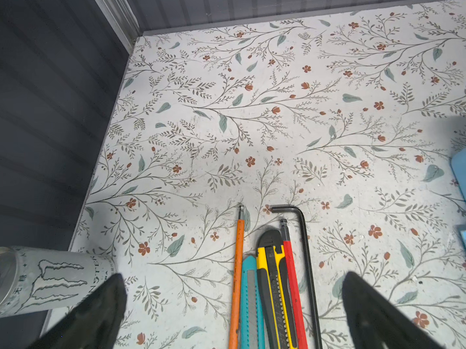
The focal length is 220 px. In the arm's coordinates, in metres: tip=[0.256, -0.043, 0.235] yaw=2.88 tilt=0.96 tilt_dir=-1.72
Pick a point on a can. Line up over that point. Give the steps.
Can: at (18, 280)
Going straight down, the gripper lands at: (256, 284)
Error right in the picture ≈ -0.204 m
Error up in the picture ≈ 0.005 m
Picture right, in the arm's axes = (cos(yaw), sin(yaw)) = (cos(2.88), sin(2.88)) = (-0.966, 0.259)
Picture up, in the arm's axes = (-sin(yaw), cos(yaw)) = (-0.259, -0.966)
Move = error right × picture right + error up × picture up = -0.204 × (-0.966, 0.259) + 0.005 × (-0.259, -0.966) = (0.196, -0.058) m
Target = tip + move = (0.256, -0.043) + (0.196, -0.058) = (0.452, -0.101) m
Distance to move = √(0.196² + (-0.058)²) = 0.204 m
Lined up before the move (within 0.02 m)? 0.204 ≥ 0.02, so no
